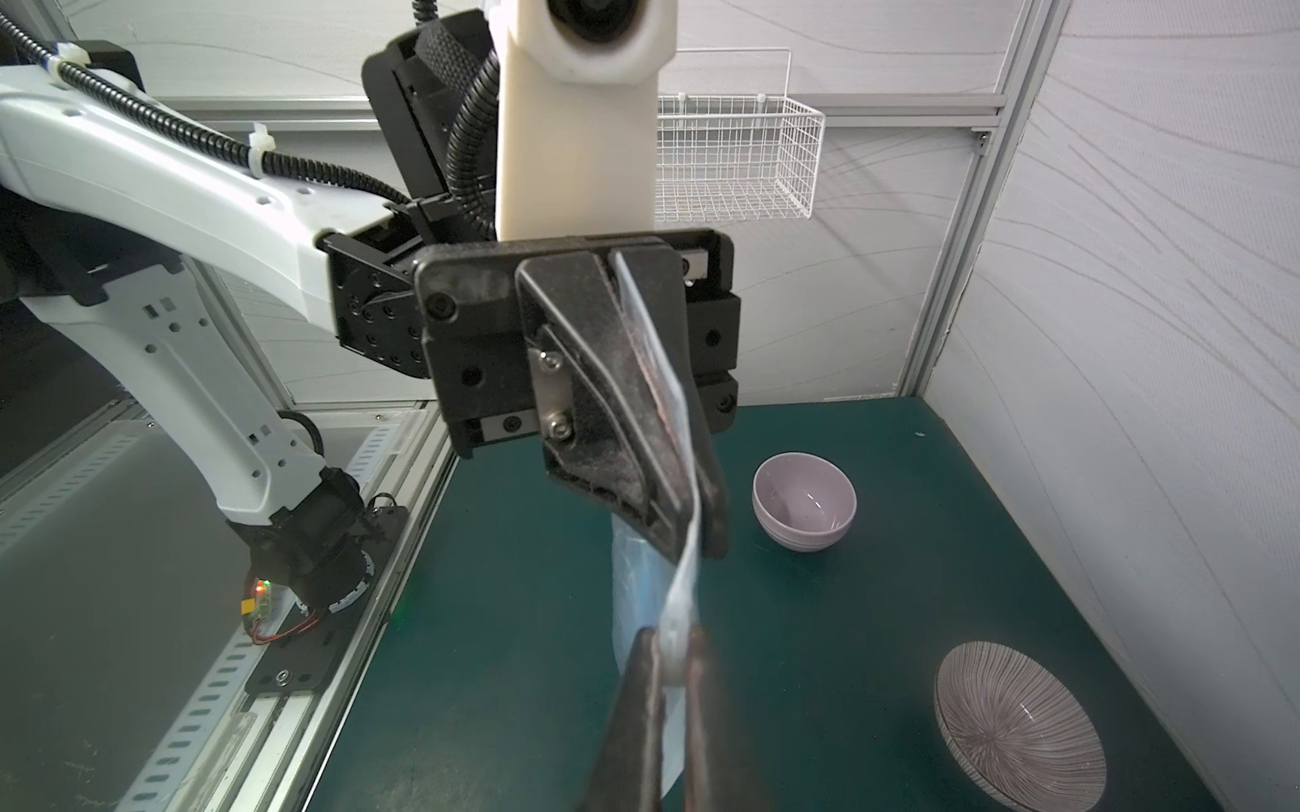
Question: Tell me how wide the lilac bowl is. (in cm)
Answer: Approx. 11.7 centimeters

Question: Distance of the lilac bowl from the lens (cm)?
Answer: Approx. 58.2 centimeters

